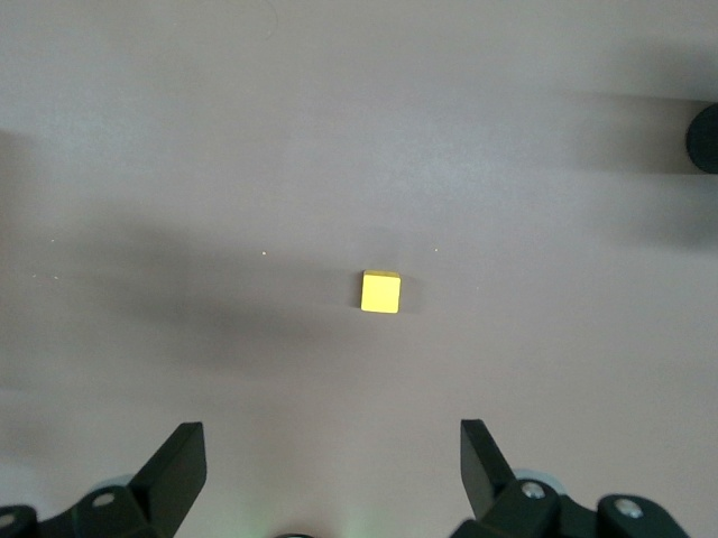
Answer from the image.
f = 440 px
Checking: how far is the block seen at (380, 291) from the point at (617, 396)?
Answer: approx 39.4 centimeters
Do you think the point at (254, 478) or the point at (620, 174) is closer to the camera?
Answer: It's the point at (620, 174).
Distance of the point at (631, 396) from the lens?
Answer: Somewhere near 64.2 centimeters.
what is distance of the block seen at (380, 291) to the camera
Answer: I'd estimate 58.6 centimeters.
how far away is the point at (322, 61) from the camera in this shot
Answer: About 58.4 centimeters from the camera.
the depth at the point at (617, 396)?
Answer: 64.3 centimeters or so.
